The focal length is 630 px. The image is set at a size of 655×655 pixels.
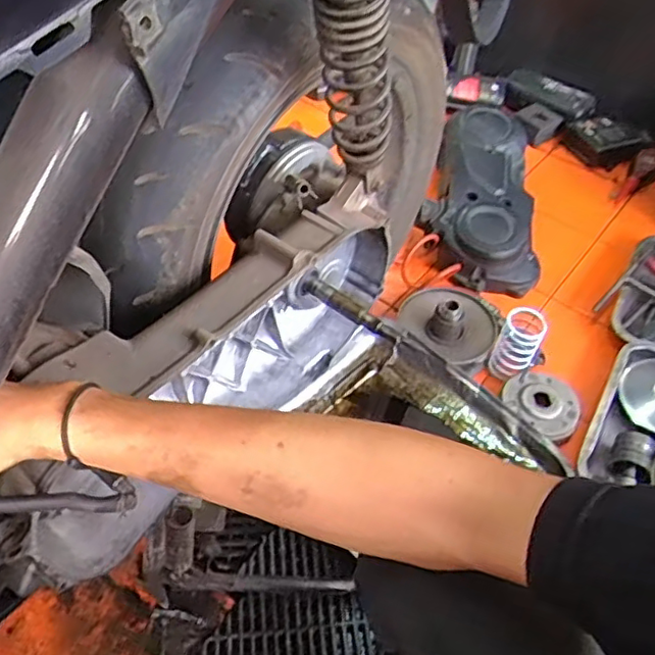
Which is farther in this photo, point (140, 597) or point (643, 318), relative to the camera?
point (643, 318)

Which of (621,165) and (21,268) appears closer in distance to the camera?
(21,268)

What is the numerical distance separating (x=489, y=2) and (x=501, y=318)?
515mm

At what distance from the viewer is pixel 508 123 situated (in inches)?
46.53

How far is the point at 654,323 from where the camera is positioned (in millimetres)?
1002

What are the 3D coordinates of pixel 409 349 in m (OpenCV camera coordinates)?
(0.122, 0.033, 0.930)

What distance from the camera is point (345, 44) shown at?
0.469 metres

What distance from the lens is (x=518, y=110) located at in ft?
4.484

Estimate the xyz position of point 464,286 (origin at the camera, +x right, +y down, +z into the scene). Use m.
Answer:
(0.232, -0.070, 1.058)

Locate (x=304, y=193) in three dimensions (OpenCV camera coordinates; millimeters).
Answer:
(-20, -119, 554)

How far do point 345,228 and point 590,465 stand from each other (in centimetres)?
50.8

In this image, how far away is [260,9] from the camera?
51.1 centimetres

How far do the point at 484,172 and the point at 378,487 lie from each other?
3.035ft

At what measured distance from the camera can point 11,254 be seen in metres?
0.267

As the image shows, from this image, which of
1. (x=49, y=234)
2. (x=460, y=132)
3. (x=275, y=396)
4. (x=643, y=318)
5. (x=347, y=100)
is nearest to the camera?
(x=49, y=234)

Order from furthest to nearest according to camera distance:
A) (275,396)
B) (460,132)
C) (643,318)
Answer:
(460,132), (643,318), (275,396)

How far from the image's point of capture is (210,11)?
274 millimetres

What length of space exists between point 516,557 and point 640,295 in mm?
829

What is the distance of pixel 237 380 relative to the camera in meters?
0.664

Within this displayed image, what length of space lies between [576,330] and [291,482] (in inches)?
32.36

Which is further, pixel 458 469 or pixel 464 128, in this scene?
pixel 464 128

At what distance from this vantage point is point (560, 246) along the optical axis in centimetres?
121.7

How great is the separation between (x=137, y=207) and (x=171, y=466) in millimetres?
255
